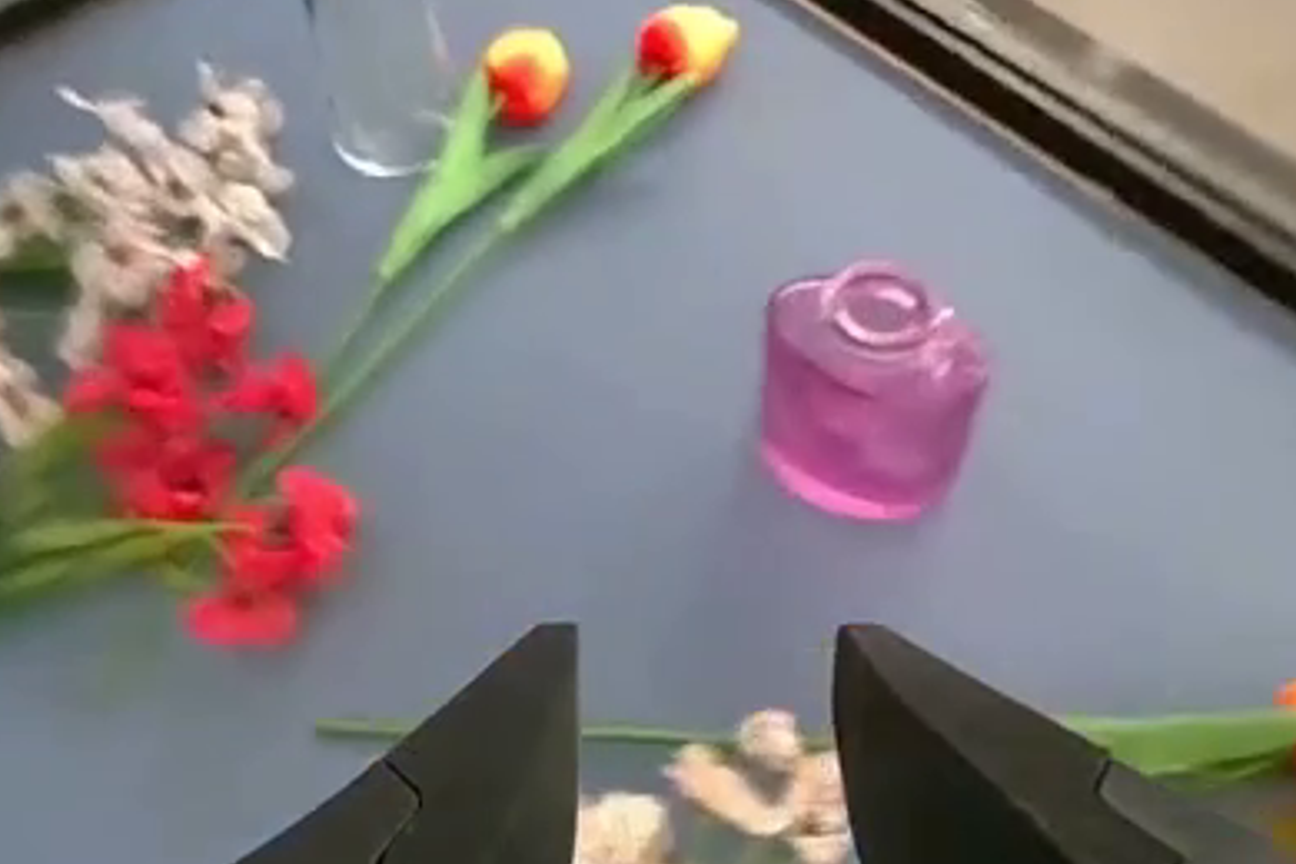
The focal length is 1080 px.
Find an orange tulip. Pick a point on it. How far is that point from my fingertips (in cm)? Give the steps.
Where the fingertips would meet: at (733, 678), depth ≈ 10.9 cm
Orange tulip: at (526, 58), depth ≈ 45.4 cm
Ahead = object depth - fingertip depth = 45.4 - 10.9 = 34.5 cm
Right of the fingertips ≈ -5.3 cm
Down from the fingertips ≈ -20.2 cm
Distance = sqrt(ahead^2 + right^2 + down^2) = sqrt(34.5^2 + (-5.3)^2 + (-20.2)^2) = 40.3 cm
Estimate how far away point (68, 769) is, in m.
0.330
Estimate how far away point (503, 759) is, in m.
0.074
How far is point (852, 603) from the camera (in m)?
0.346
